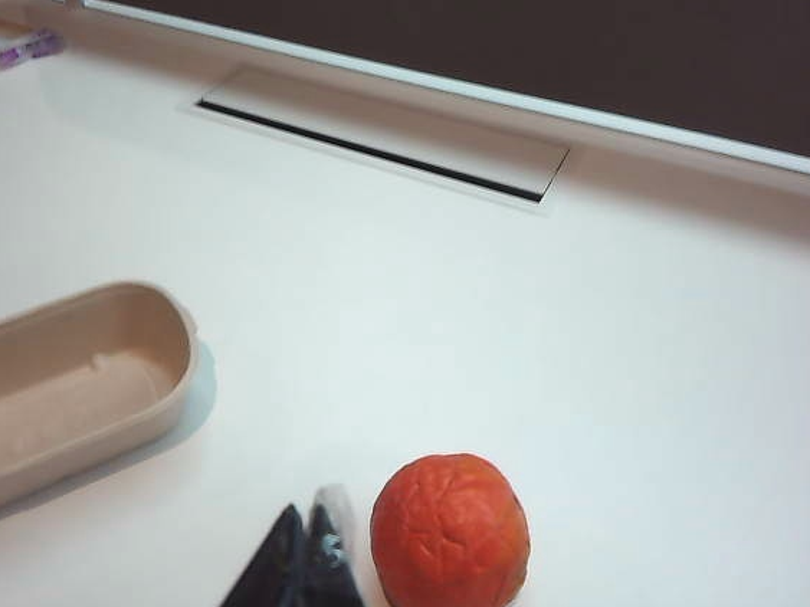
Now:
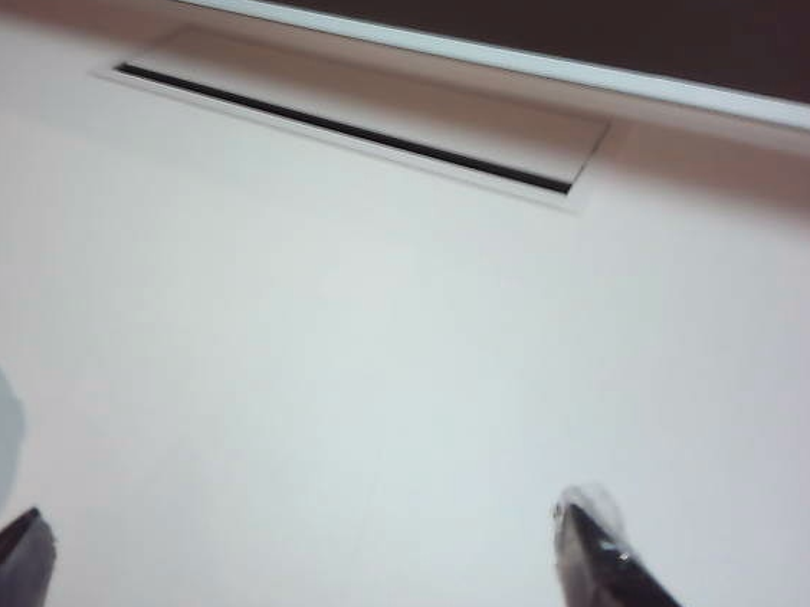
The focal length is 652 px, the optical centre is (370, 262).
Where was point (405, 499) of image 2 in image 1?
[444, 391]
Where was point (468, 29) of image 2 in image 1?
[465, 74]
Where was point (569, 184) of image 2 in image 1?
[541, 195]
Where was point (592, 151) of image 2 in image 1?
[556, 170]
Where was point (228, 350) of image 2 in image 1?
[324, 310]
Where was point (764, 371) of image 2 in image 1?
[658, 316]
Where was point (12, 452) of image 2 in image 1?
[205, 372]
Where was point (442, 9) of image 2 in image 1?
[446, 59]
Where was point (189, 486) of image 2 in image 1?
[317, 388]
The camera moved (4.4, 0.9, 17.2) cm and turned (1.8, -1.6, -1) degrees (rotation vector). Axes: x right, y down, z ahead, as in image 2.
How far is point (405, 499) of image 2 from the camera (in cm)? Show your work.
Match in image 1: (444, 391)
Lens distortion: small
Corrected for the turn = (444, 391) rotated by (-1.8, 1.6, 1) degrees = (461, 414)
Shift in y = 414 - 499 = -85 px
Pixels from centre = 414 - 262 = 152 px
Depth = (focal length * move down - pixels from centre * move ahead) / shift = (652 * 0.9 - 152 * 17.2) / (-85) = (586.8 - 2614.4) / (-85) = -2027.6 / (-85) = 23.9 cm
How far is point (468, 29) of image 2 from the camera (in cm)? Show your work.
Match in image 1: (465, 74)
Lens distortion: small
Corrected for the turn = (465, 74) rotated by (-1.8, 1.6, 1) degrees = (486, 97)
Shift in y = 97 - 29 = 68 px
Pixels from centre = 97 - 262 = -165 px
Depth = (focal length * move down - pixels from centre * move ahead) / shift = (652 * 0.9 - (-165) * 17.2) / 68 = (586.8 - (-2838)) / 68 = 3424.8 / 68 = 50.4 cm
